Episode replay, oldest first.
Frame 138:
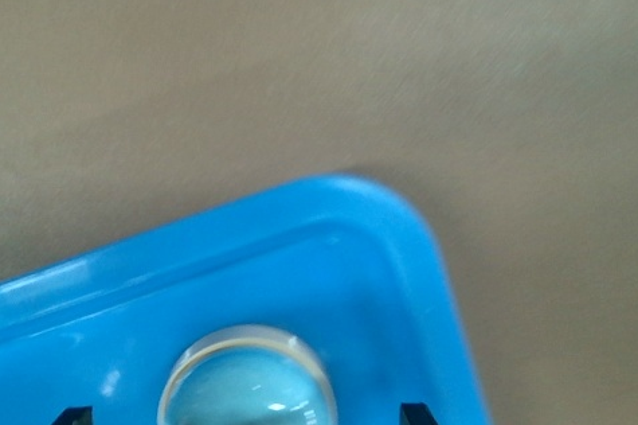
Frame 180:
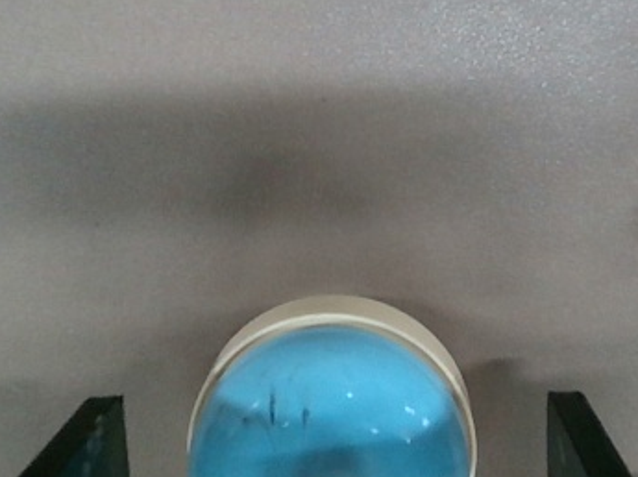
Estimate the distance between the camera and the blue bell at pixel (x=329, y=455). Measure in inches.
5.2 inches.
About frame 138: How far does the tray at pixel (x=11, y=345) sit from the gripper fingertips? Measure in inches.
Distance is 3.8 inches.
